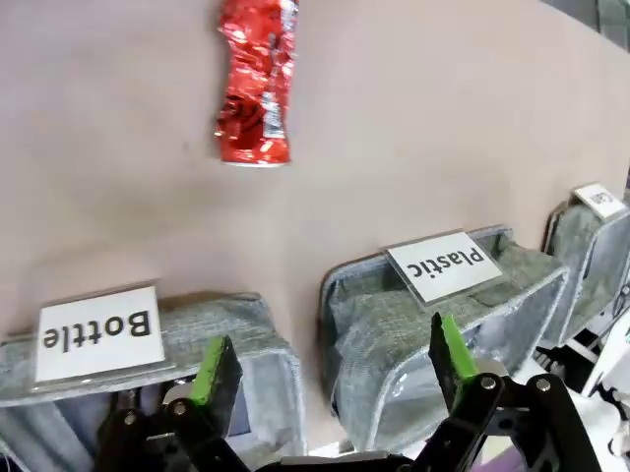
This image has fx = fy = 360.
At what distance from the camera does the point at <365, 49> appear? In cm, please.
It's roughly 27.1 centimeters from the lens.
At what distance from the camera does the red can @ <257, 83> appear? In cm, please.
It's roughly 21.6 centimeters from the lens.
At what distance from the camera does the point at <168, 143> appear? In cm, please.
It's roughly 24.1 centimeters from the lens.
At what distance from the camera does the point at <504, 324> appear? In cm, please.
It's roughly 46.2 centimeters from the lens.
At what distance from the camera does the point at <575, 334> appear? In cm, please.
It's roughly 51.8 centimeters from the lens.
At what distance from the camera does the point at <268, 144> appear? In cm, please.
It's roughly 22.3 centimeters from the lens.
